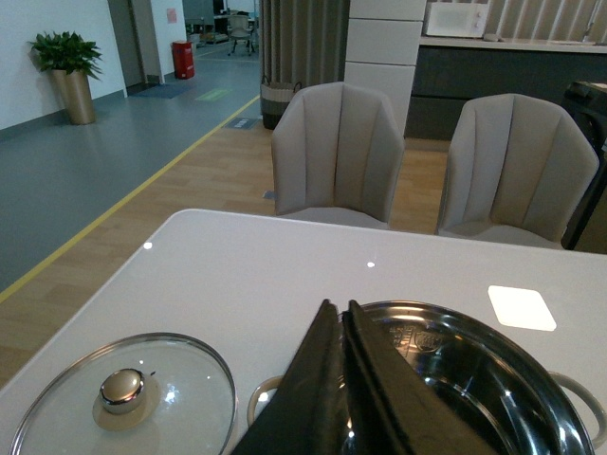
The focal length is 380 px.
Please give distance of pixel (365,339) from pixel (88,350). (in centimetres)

56.9

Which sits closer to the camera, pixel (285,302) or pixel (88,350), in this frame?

pixel (88,350)

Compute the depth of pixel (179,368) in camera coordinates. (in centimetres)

50.7

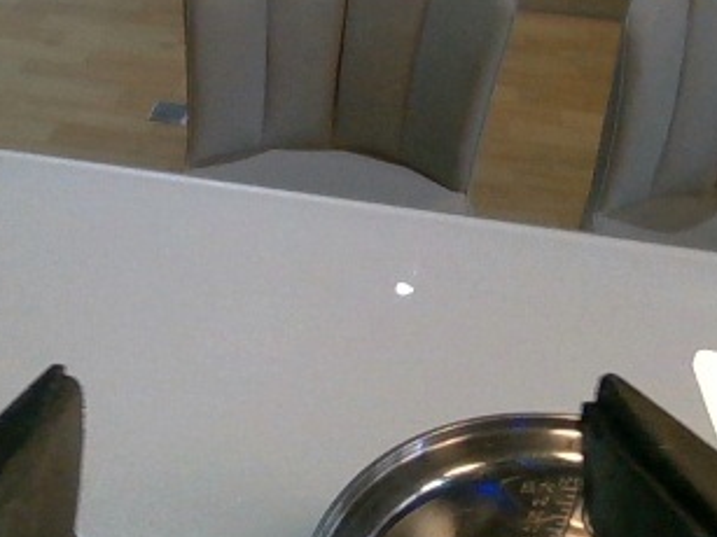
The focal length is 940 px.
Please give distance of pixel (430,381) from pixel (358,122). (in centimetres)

90.5

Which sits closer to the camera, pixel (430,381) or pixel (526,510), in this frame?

pixel (526,510)

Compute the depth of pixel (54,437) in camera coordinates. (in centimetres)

9.4

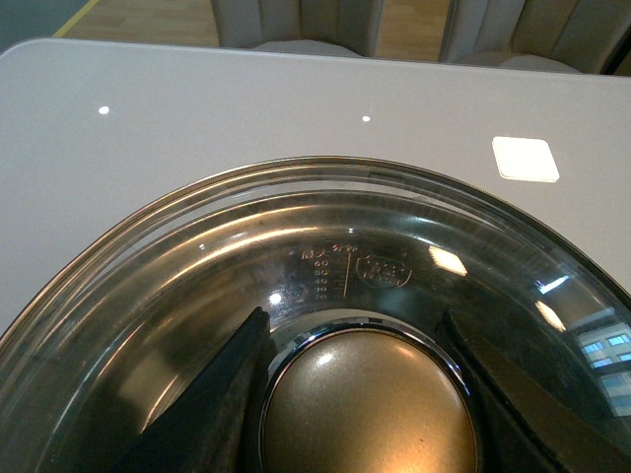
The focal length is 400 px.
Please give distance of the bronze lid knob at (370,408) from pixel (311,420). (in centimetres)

1.2

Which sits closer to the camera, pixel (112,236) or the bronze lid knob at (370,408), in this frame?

bronze lid knob at (370,408)

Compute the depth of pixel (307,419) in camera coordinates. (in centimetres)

7.5

